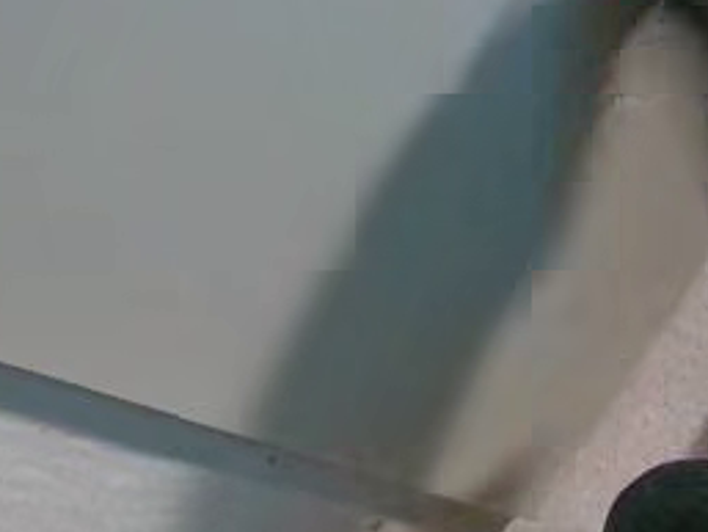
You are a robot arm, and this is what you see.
### How far is the surface at [78, 194] from where the picture was taken? Tell me briefly.
21.5 centimetres, roughly.

### How far is the surface at [205, 401] from where the picture was taken? Tell me briefly.
24.7 centimetres, roughly.

### How far is the surface at [97, 114] from where the picture was taken? Tell me briefly.
21.0 centimetres, roughly.

### How far is the surface at [519, 161] from where the picture was taken? Tell me briefly.
25.1 centimetres, roughly.

### How far is the surface at [637, 412] from where the picture was taken? Tell me briefly.
30.1 centimetres, roughly.

